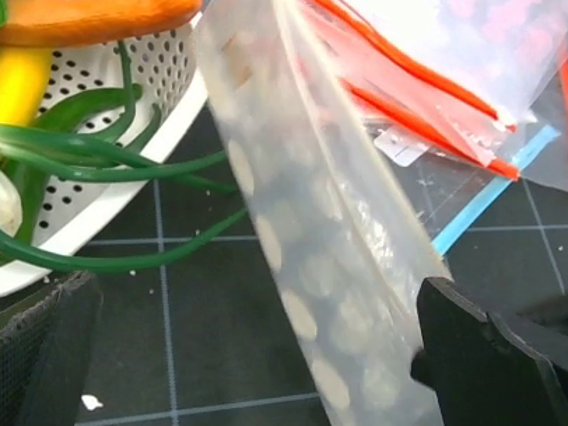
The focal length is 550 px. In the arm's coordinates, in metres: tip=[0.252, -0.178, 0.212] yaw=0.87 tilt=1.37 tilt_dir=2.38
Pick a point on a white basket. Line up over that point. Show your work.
White basket: at (76, 219)
Where the gripper would land: (161, 410)
Error right in the image ≈ -0.057 m
Error up in the image ≈ 0.067 m
Image right, in the arm's axes = (cos(yaw), sin(yaw)) = (cos(0.87), sin(0.87)) = (0.645, 0.764)
Image up, in the arm's axes = (-sin(yaw), cos(yaw)) = (-0.764, 0.645)
Move = error right × image right + error up × image up = -0.057 × (0.645, 0.764) + 0.067 × (-0.764, 0.645) = (-0.088, 0.000) m
Target = tip + move = (0.252, -0.178) + (-0.088, 0.000) = (0.164, -0.178) m
Length of the move = √((-0.088)² + 0.000²) = 0.088 m
Lined up already (within 0.02 m)? 0.088 ≥ 0.02, so no
